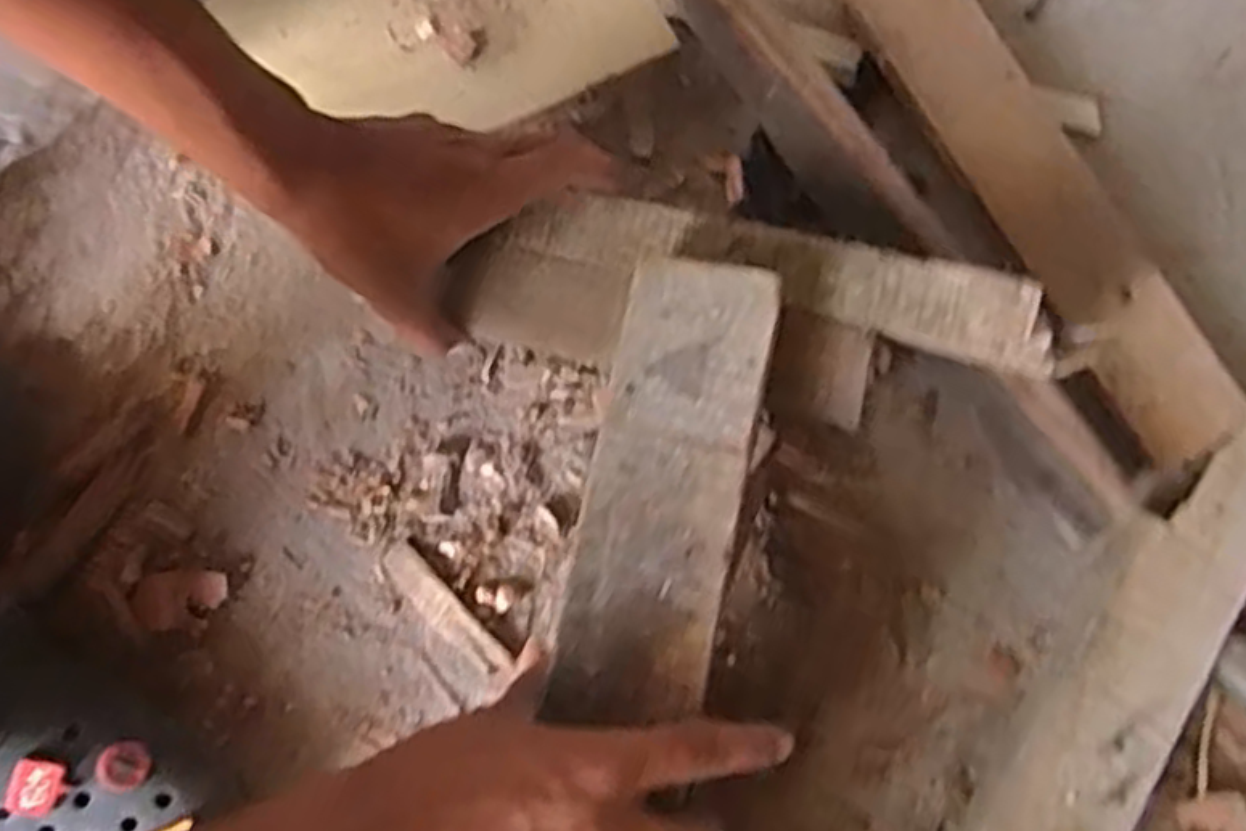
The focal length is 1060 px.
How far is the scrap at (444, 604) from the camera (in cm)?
53.2
